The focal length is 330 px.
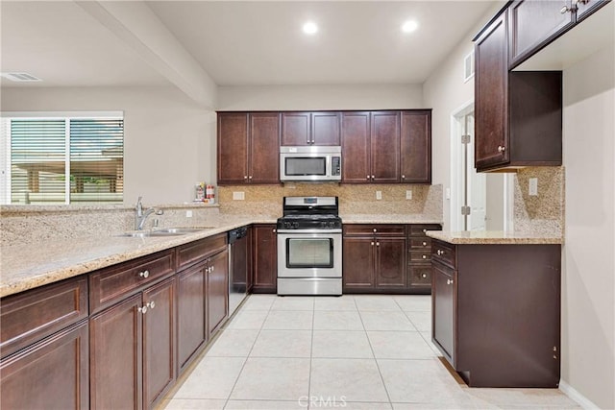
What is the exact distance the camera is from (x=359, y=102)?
458 centimetres

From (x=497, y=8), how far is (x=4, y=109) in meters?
6.23

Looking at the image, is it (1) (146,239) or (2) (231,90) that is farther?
(2) (231,90)

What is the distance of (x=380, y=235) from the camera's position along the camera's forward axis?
401 centimetres

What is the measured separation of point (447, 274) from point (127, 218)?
2339 millimetres

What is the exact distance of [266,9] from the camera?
277 centimetres

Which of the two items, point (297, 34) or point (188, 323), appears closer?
point (188, 323)

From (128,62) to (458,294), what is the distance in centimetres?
419

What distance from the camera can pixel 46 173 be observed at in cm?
474

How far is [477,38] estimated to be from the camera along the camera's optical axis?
2.33m

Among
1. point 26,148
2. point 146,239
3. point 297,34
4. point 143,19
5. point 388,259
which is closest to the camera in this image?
point 146,239

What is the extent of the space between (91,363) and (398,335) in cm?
231

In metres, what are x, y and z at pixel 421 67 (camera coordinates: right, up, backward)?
(1.39, 1.68, -4.01)

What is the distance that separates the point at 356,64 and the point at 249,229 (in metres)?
2.36

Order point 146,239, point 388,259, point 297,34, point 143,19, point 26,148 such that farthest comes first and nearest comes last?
point 26,148
point 388,259
point 297,34
point 143,19
point 146,239

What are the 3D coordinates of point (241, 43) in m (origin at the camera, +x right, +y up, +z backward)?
(-0.68, 1.67, -3.40)

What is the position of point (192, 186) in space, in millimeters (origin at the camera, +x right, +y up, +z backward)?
(-1618, 257, -4613)

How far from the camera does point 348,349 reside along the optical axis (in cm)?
254

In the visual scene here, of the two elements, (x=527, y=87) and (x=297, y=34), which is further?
(x=297, y=34)

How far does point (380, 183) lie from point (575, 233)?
8.35 ft

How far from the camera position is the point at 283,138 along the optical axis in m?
4.30

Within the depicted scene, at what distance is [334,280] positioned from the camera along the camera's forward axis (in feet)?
13.1

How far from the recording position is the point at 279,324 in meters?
3.07
